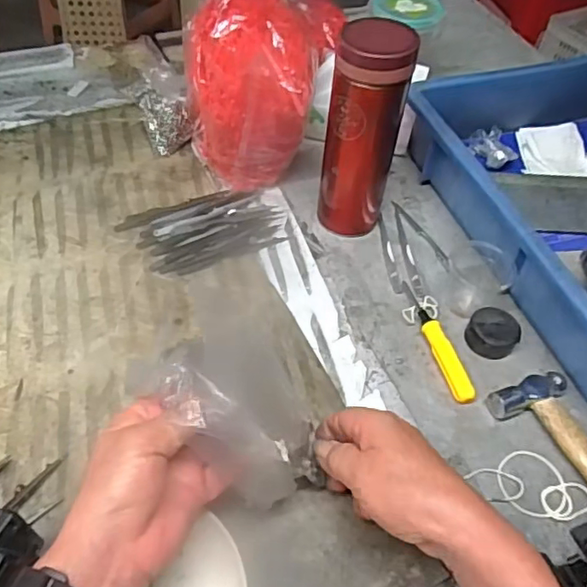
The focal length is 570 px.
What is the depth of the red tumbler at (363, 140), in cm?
49.2
